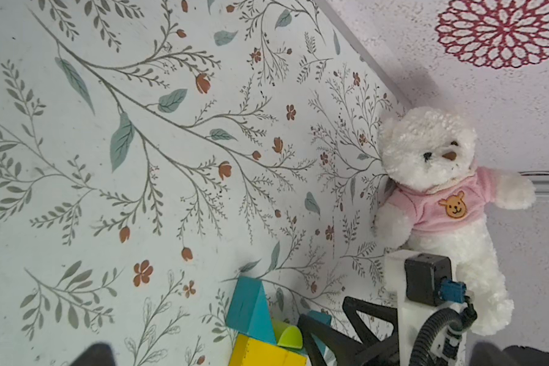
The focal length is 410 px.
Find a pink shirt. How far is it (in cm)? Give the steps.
Pixel: (446, 209)
Endpoints: (405, 213), (495, 192)
Apparent span = √((495 - 405)² + (213 - 192)²) = 92 px
True span ≈ 13.2 cm
Distance = focal length · true span / apparent span = 410 · 13.2 / 92 = 58.8 cm
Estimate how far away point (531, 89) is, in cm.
62.3
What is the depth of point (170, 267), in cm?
32.1
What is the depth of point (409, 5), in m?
0.534
